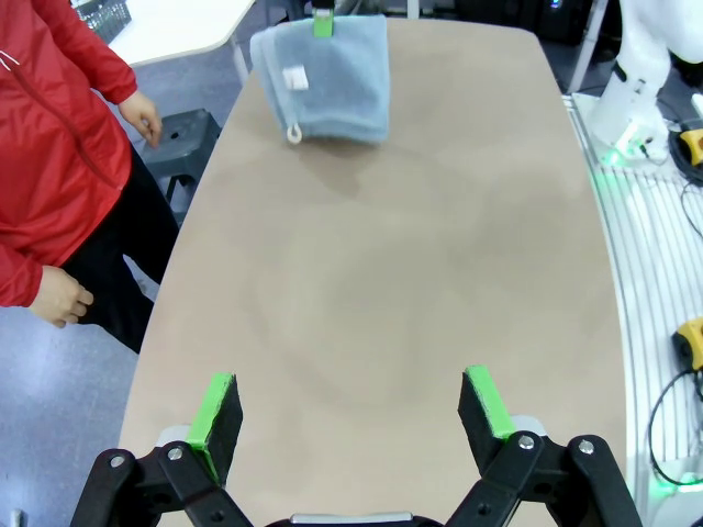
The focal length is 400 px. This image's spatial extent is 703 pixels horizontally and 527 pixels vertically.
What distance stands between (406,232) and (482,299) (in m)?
0.129

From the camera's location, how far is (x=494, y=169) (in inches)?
21.36

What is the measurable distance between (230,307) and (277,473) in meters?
0.206

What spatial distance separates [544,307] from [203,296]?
0.422 m

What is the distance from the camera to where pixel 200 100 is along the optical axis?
211.4cm

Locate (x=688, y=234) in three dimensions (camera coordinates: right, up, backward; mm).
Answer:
(708, 78, -615)

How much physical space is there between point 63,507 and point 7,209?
1.407 meters

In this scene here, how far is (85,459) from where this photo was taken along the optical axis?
3.986 feet

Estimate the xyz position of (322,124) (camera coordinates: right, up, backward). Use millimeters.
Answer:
(-39, 209, -540)

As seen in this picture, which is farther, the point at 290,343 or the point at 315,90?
the point at 315,90

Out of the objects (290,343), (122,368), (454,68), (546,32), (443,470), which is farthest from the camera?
(546,32)

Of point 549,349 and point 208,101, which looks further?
point 208,101

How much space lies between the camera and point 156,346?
1.503 ft

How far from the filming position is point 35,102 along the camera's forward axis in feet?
1.452

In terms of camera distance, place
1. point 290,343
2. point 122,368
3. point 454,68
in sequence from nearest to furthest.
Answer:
point 290,343 < point 454,68 < point 122,368

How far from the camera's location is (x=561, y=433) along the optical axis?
0.369 m

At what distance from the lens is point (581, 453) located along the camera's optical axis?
0.275ft

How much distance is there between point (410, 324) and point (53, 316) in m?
0.557

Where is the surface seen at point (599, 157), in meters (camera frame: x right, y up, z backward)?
(0.529, 0.242, -0.707)

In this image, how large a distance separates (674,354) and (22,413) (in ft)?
7.461

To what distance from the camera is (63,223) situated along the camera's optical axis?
560mm

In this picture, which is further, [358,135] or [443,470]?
[358,135]

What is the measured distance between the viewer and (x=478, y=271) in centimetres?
46.9
